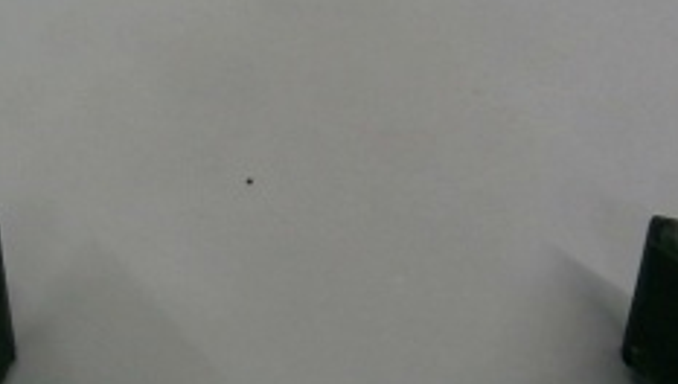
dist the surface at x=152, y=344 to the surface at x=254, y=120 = 1.7 in
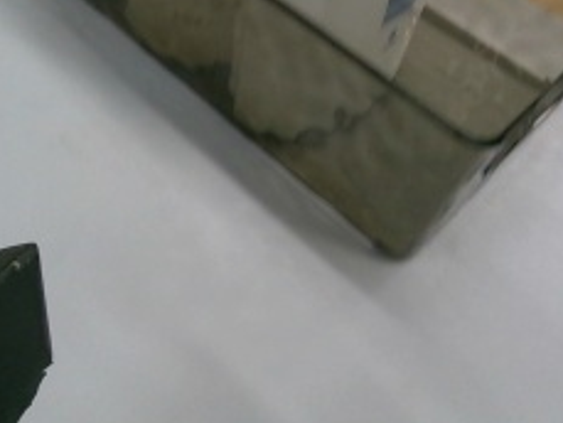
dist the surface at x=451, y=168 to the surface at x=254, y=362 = 3.7 in
